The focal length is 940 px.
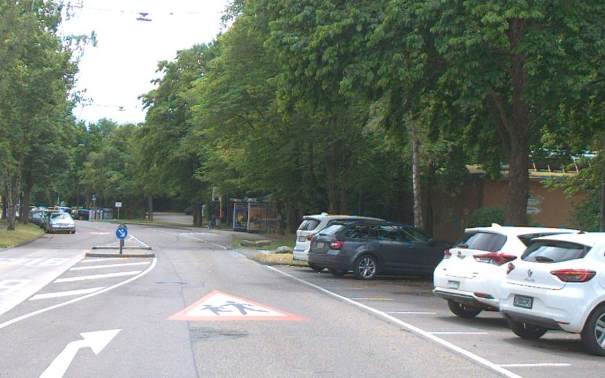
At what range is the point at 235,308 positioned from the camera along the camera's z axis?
50.7 ft

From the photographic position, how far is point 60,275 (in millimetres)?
22568

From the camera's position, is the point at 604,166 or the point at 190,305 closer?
the point at 190,305

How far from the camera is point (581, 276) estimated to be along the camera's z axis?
11573 mm

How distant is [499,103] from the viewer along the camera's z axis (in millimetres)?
25224

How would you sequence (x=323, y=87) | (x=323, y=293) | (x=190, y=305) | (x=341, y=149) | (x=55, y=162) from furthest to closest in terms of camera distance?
(x=55, y=162), (x=341, y=149), (x=323, y=87), (x=323, y=293), (x=190, y=305)

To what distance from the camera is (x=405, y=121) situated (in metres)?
33.2

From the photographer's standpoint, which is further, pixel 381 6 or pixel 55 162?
pixel 55 162

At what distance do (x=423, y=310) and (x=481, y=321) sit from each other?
1.41 m

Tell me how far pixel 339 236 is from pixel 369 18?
557cm

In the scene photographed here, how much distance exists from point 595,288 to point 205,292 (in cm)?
904

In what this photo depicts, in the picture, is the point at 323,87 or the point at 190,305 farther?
the point at 323,87

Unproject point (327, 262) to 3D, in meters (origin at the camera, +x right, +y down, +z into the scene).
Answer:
(0.65, 1.78, 24.27)

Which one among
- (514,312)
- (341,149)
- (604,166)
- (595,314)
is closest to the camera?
(595,314)

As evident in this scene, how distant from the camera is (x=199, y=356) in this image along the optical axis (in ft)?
34.3

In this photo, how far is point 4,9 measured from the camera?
1814 inches

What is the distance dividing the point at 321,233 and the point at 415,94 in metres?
6.72

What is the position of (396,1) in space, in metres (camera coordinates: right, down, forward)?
(2.01, -3.86, 20.73)

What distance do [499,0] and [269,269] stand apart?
33.7 feet

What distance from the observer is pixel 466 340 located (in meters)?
12.3

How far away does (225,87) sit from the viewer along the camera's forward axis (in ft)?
150

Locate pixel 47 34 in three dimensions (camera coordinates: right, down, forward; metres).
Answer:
(-12.21, -7.07, 44.60)

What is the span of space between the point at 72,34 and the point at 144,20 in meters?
26.5
